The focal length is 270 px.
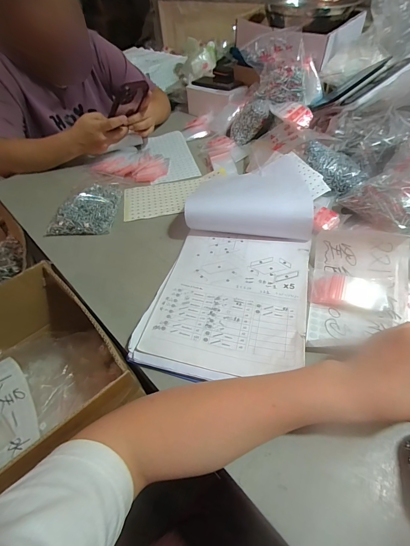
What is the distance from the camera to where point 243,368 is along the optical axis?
1.082ft

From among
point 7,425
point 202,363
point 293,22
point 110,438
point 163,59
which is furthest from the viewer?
point 163,59

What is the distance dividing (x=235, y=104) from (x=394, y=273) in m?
0.609

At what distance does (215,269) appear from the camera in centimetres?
44.1

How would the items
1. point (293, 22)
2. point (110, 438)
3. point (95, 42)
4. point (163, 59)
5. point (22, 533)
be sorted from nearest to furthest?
point (22, 533), point (110, 438), point (293, 22), point (95, 42), point (163, 59)

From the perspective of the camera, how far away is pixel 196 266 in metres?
0.444

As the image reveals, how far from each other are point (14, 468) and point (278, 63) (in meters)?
0.852

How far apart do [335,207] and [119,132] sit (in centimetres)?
51.5

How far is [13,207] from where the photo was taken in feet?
1.875

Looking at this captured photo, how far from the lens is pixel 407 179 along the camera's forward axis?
44.9cm

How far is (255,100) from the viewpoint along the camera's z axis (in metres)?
0.681

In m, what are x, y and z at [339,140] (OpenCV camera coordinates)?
(0.272, -0.269, 0.555)

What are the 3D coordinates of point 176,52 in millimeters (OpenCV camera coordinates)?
(-127, -986, 1217)

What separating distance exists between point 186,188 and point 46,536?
572mm

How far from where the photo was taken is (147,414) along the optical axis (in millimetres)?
264

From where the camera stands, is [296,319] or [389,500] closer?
[389,500]

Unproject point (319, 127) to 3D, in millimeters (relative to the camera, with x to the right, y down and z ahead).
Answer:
(265, -336, 631)

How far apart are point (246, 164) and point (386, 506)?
2.077 feet

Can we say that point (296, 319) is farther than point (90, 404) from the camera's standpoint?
Yes

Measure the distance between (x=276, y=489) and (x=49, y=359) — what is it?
0.431m

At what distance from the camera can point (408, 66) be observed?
0.495 m

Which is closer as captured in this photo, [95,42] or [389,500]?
[389,500]

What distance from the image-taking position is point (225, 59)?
95.1cm
